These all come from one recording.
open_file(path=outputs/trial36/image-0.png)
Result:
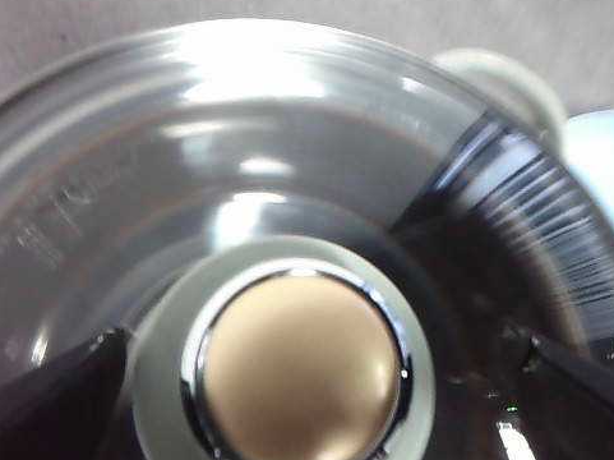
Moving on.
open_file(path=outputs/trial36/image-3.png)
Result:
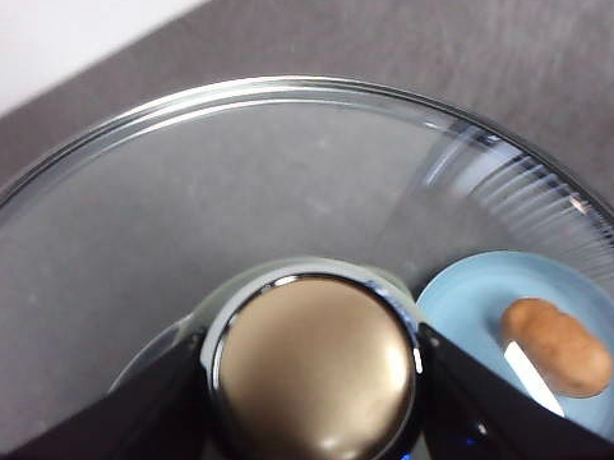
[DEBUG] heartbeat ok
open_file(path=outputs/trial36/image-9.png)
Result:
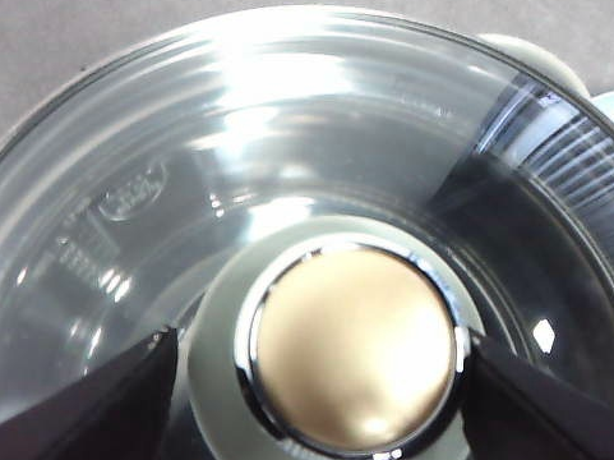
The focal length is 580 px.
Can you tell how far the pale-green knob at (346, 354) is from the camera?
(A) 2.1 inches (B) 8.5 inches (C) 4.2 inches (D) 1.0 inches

C

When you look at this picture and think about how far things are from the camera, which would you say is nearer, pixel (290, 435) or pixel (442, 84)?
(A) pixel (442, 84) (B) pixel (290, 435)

B

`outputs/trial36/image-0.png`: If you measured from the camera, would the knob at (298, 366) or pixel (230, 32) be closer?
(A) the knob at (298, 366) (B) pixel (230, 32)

A

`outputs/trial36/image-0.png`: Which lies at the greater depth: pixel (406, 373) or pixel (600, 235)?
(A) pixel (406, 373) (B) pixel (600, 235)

B

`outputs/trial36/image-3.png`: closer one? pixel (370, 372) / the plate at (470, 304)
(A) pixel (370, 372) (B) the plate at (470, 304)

A

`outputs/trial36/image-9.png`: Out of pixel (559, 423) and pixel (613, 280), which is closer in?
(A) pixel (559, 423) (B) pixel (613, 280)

A

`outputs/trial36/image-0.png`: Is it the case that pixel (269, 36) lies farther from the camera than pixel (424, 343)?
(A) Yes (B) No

A

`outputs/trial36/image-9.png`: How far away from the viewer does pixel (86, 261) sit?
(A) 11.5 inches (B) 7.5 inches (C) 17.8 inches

B

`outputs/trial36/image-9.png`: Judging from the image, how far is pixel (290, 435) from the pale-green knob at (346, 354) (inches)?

0.7 inches.

